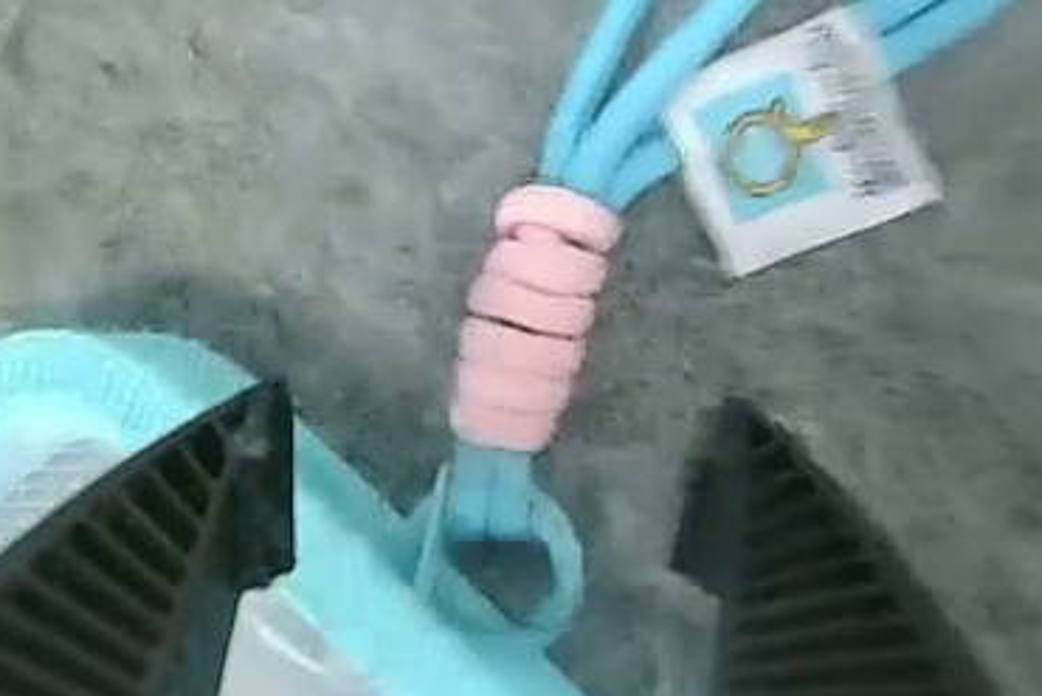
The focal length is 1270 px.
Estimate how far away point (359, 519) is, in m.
0.151
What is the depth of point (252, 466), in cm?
11.8
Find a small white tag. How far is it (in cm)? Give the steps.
Pixel: (792, 133)
Endpoints: (689, 188), (896, 100)
Span in pixels = sqrt((896 - 689)^2 + (188 - 100)^2) = 225 px
Real span: about 3.0 cm
Distance = focal length * real span / span in pixels = 1270 * 3.0 / 225 = 16.9 cm
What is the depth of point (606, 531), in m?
0.167
